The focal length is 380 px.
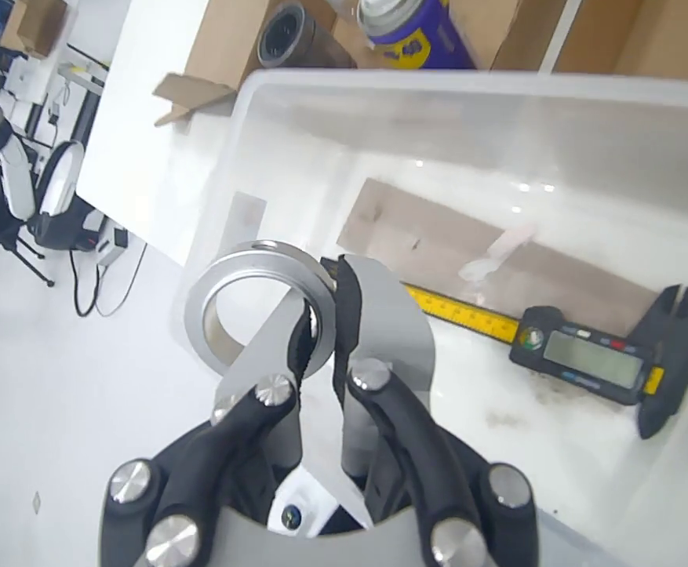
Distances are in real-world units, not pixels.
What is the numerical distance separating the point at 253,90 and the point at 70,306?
2928 mm

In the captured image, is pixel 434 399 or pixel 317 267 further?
pixel 434 399

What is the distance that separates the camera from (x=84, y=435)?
6.749 feet

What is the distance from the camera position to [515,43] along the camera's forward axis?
0.650 ft

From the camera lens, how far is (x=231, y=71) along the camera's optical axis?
0.347 metres

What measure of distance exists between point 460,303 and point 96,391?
245.5 cm

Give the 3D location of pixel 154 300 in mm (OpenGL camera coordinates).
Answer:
(-996, -89, -1905)

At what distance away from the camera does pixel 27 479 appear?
7.707 feet

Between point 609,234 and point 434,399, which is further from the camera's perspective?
point 434,399

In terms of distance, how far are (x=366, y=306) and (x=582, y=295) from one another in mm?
163

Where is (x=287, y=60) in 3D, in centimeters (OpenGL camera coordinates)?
(-4.2, 16.7, -27.9)

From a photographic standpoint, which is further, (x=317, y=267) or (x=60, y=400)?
(x=60, y=400)

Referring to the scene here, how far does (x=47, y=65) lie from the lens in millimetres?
1877

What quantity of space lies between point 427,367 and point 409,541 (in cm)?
4.1

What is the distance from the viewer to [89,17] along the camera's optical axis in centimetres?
388.9

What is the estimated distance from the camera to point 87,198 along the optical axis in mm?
692

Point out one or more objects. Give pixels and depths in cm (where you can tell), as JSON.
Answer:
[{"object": "metal ring", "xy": [261, 257]}, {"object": "clear bin", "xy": [449, 105]}, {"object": "yellow-and-black caliper", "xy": [598, 358], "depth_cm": 18.5}]

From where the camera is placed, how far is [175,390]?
1.660 meters
